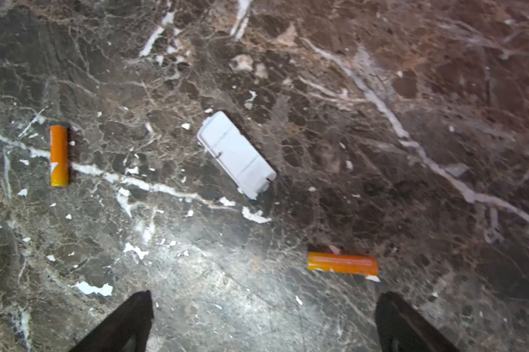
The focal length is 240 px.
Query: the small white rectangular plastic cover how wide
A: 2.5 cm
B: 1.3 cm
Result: A: 2.5 cm
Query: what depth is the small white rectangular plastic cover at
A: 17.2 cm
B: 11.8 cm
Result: A: 17.2 cm
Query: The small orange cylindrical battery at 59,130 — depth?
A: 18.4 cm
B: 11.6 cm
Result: A: 18.4 cm
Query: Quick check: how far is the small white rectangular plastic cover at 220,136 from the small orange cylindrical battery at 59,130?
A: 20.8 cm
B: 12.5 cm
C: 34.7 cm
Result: B: 12.5 cm
